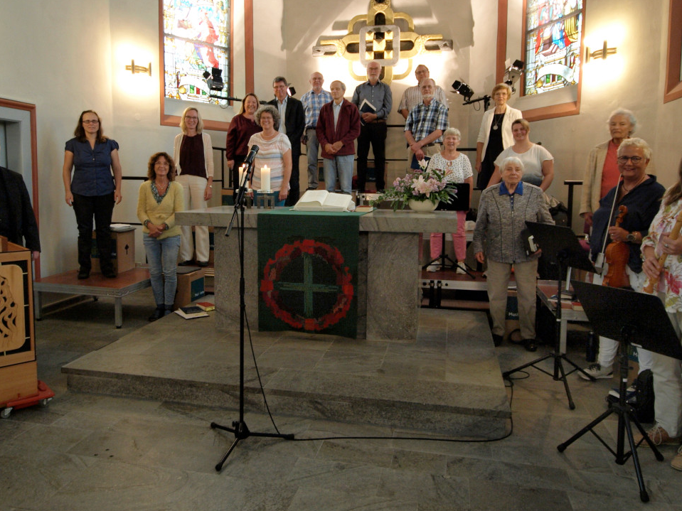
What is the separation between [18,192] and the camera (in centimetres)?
452

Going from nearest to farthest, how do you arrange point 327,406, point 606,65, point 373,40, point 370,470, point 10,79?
point 370,470
point 327,406
point 10,79
point 606,65
point 373,40

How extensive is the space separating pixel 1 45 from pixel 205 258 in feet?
10.5

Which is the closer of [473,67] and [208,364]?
[208,364]

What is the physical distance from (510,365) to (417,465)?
193 centimetres

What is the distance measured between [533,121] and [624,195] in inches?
195

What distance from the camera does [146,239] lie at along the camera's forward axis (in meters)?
5.70

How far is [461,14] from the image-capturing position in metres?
9.57

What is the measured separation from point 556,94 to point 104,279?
6504 millimetres

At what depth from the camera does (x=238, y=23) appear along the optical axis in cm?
963

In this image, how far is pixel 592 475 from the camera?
2821mm

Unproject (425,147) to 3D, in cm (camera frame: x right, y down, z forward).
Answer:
(109, -140, 745)

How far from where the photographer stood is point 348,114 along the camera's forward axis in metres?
6.61

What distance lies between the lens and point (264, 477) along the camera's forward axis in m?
2.72

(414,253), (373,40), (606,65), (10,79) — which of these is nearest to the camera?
(414,253)

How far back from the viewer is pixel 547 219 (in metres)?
4.81

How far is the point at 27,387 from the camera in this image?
344 centimetres

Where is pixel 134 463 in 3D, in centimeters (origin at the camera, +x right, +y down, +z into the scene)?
(-104, 105, 283)

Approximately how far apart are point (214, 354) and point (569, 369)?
109 inches

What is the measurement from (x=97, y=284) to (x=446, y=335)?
350cm

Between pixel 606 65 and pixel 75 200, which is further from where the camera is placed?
pixel 606 65

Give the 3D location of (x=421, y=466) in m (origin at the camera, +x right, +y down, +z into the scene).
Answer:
(0.40, 1.06, 2.86)
